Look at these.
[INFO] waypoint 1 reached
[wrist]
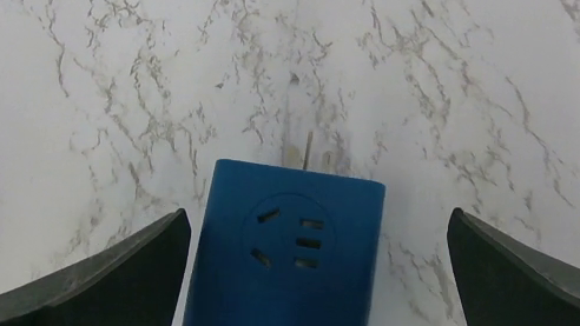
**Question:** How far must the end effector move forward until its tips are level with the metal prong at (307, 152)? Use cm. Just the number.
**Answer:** 6.6

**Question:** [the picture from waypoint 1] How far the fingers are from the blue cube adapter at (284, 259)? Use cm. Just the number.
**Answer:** 1.5

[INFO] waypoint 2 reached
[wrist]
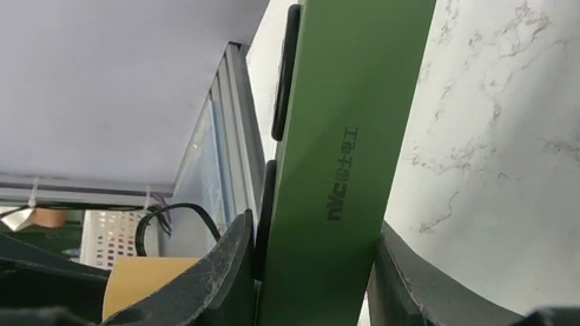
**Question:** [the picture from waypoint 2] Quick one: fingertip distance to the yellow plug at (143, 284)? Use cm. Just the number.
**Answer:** 5.8

